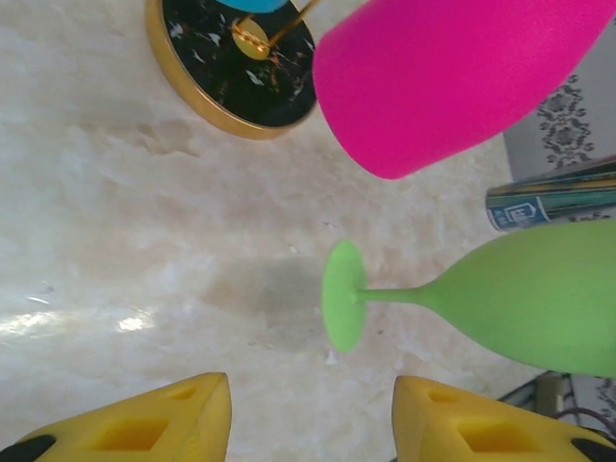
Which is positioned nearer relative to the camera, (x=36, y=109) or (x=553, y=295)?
(x=553, y=295)

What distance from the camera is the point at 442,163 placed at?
0.55 meters

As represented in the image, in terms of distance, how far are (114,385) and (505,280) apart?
223mm

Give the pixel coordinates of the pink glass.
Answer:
(454, 68)

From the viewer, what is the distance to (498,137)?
68.8 centimetres

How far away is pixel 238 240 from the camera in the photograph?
0.32 metres

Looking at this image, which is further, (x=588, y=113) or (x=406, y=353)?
(x=588, y=113)

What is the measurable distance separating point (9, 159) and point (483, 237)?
53.9 centimetres

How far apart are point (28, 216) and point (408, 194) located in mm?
366

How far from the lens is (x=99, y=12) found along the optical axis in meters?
0.28

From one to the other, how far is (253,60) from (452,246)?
0.33 metres

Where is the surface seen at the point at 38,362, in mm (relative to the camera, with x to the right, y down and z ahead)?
(-142, 69, 217)

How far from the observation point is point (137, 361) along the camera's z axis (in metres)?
0.25

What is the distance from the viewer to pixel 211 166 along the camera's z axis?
0.31 metres

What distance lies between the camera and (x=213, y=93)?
30.4 cm

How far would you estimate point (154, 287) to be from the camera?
26.6 centimetres

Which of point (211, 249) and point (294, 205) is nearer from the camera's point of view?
point (211, 249)

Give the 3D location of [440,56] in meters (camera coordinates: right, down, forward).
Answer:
(0.049, -0.064, 0.154)
